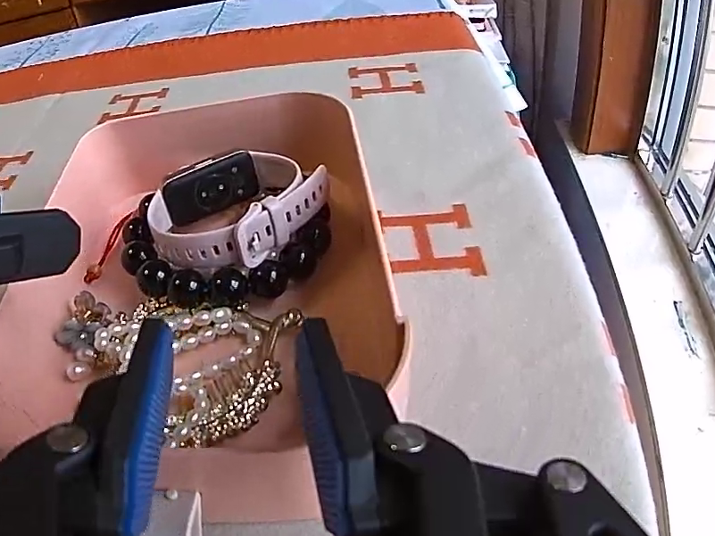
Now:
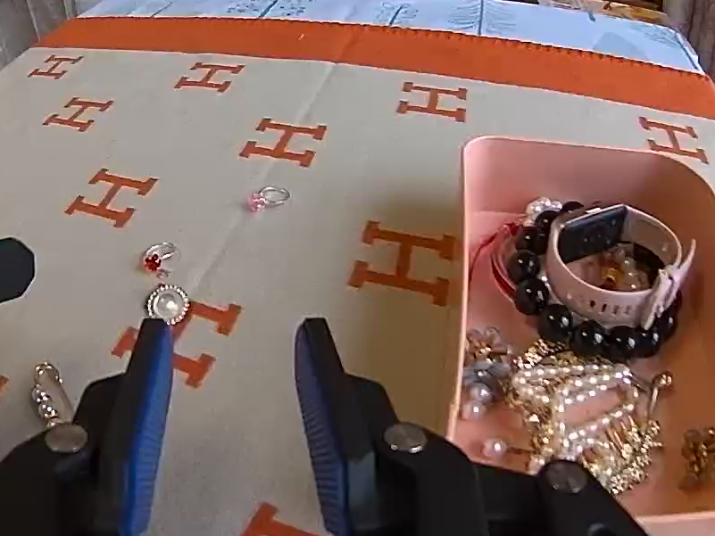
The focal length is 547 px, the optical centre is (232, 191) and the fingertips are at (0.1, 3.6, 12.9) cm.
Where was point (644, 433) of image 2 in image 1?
[258, 376]
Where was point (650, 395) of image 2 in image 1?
[271, 335]
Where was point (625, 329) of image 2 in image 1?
[229, 271]
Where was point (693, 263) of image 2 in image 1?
[316, 190]
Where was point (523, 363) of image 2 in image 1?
[116, 323]
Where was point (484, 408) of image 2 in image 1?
[87, 367]
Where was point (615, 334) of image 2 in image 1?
[217, 278]
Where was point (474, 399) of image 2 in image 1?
[78, 360]
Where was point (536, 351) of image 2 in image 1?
[143, 310]
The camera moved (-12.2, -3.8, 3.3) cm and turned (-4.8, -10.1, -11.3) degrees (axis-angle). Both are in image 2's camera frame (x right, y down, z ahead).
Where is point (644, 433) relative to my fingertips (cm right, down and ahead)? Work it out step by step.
Match in image 1: (258, 376)
Lens distortion: too large to triangulate
Estimated depth ≈ 14.3 cm
Right of the camera ≈ 15.1 cm
Down from the camera ≈ 8.9 cm
Offset = (right, down, depth) - fingertips = (15.1, 8.9, 14.3) - (0.1, 3.6, 12.9) = (15.0, 5.3, 1.4) cm
Between the fingers? no
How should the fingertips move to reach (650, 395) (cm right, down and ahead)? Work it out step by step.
Match in image 1: (271, 335)
Lens distortion: too large to triangulate
Estimated depth ≈ 15.4 cm
Right of the camera ≈ 16.1 cm
Down from the camera ≈ 7.9 cm
Offset = (right, down, depth) - fingertips = (16.1, 7.9, 15.4) - (0.1, 3.6, 12.9) = (16.0, 4.3, 2.5) cm
Between the fingers? no
